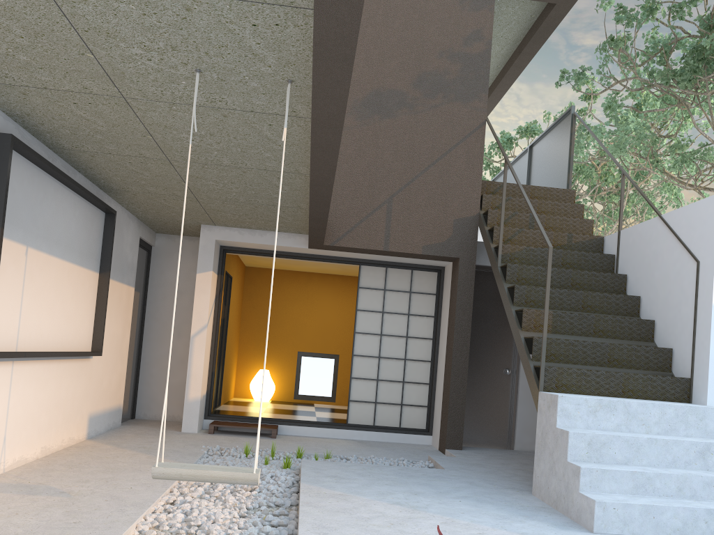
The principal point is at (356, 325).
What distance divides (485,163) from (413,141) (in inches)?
293

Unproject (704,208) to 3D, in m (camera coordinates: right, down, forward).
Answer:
(2.56, -0.86, 4.53)

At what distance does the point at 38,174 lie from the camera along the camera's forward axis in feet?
13.3

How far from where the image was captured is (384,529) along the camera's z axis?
3.18m

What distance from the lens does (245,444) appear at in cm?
595

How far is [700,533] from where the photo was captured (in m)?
3.48

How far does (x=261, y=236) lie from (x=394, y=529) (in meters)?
4.10

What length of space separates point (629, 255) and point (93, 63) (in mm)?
4602

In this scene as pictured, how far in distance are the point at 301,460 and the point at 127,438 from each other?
1.83 metres

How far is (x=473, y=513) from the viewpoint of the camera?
3663 mm

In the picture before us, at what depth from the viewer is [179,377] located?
7212 mm

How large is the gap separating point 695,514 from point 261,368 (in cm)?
703

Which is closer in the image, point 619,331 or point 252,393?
point 619,331

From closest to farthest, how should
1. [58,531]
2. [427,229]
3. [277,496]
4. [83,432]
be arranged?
1. [58,531]
2. [277,496]
3. [83,432]
4. [427,229]

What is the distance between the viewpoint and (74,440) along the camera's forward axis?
518 cm

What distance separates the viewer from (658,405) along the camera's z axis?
13.5 ft

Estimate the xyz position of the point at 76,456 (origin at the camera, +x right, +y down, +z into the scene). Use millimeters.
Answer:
(-2135, 997, 4683)

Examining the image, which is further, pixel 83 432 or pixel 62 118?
pixel 83 432

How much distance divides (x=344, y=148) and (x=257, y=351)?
422 cm

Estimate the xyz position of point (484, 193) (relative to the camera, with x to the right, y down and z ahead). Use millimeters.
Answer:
(1395, -1444, 6710)

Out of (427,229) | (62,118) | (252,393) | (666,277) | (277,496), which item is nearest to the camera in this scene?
(62,118)

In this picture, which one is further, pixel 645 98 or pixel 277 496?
pixel 645 98

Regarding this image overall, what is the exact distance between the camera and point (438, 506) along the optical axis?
3.77 meters
